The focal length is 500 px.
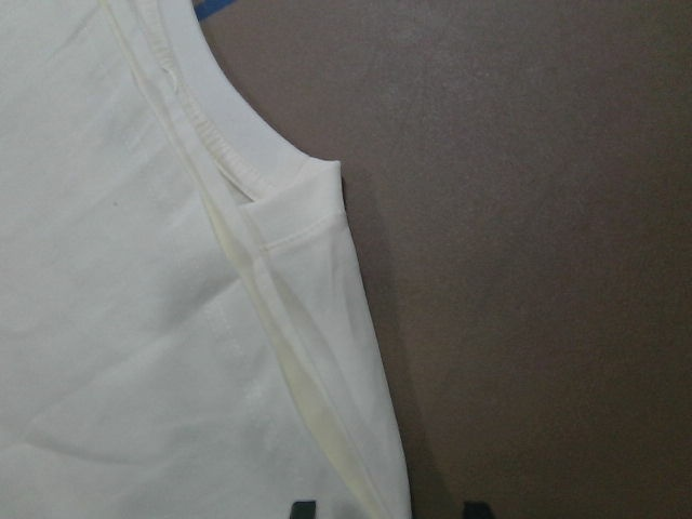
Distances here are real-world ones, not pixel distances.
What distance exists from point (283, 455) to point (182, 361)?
0.054 m

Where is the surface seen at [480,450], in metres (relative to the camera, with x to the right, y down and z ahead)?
(0.043, 0.062, 0.161)

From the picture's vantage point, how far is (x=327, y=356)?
0.582 ft

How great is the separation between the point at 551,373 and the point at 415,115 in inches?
4.27

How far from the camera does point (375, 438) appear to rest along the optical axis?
16.7 centimetres

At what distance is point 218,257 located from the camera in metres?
0.198

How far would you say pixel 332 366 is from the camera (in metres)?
0.176

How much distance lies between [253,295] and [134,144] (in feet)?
0.315

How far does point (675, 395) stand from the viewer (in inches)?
5.97

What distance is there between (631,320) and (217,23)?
0.711ft

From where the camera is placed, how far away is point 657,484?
14.6 centimetres

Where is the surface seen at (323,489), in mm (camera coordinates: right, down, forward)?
(-8, 77, 166)

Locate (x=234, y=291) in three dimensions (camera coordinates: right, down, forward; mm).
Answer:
(-44, 13, 192)

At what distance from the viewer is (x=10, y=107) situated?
25.4 cm

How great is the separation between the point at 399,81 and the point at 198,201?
0.097 metres

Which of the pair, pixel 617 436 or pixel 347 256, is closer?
pixel 617 436

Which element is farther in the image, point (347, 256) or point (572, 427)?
point (347, 256)

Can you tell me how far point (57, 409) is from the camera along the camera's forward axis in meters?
0.200

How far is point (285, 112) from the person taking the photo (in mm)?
215

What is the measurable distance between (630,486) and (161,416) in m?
0.160

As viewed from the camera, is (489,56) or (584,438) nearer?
(584,438)

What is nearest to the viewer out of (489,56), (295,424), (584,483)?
(584,483)

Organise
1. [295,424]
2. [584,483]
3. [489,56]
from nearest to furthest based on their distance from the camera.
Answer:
[584,483]
[295,424]
[489,56]
